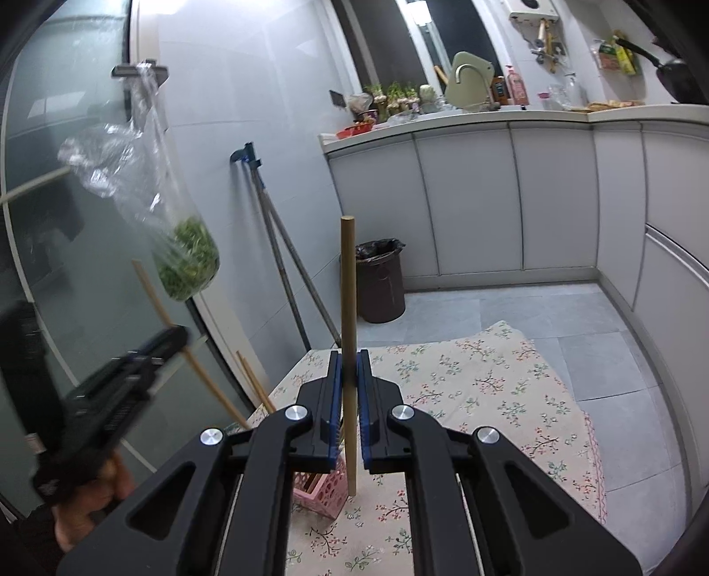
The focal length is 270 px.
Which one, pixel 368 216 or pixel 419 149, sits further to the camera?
pixel 368 216

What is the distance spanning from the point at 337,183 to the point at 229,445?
1254 mm

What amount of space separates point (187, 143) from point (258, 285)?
0.445m

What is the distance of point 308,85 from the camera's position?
1.011m

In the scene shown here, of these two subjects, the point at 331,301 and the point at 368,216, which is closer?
the point at 331,301

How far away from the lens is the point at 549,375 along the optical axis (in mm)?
373

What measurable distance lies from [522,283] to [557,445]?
1.014 meters

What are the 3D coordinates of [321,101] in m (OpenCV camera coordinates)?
(-0.140, -0.959, 1.116)

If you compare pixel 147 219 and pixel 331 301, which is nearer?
pixel 147 219

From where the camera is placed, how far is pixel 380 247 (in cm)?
120.7

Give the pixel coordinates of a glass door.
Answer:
(67, 221)

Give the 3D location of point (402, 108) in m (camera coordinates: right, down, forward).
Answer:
(0.323, -1.132, 1.378)

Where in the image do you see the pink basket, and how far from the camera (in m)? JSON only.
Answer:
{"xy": [325, 492], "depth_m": 0.254}

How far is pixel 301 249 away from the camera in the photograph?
961 millimetres

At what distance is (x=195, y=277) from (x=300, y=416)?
29.2cm

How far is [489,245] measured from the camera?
1073 mm

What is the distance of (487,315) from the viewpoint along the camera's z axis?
1008 mm

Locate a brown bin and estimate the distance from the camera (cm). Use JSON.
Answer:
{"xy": [381, 280], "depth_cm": 108.2}

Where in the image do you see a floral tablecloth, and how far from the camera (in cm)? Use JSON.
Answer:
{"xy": [486, 398], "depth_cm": 38.3}

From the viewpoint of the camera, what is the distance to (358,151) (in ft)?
3.538

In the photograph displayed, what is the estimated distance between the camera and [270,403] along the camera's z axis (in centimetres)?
30.6
